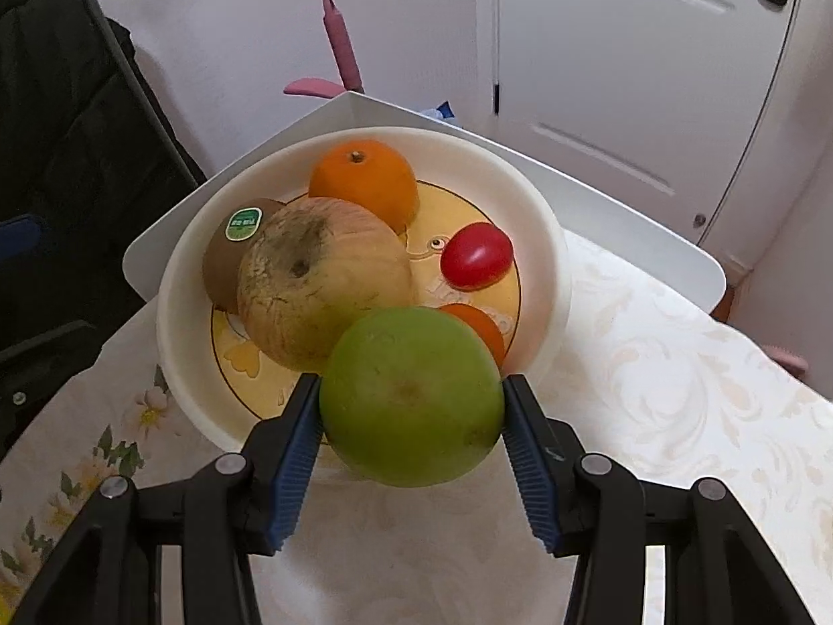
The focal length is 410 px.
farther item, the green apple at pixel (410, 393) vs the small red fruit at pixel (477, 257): The small red fruit
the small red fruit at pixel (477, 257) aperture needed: 35 millimeters
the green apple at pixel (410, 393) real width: 48 millimeters
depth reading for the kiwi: 187 millimeters
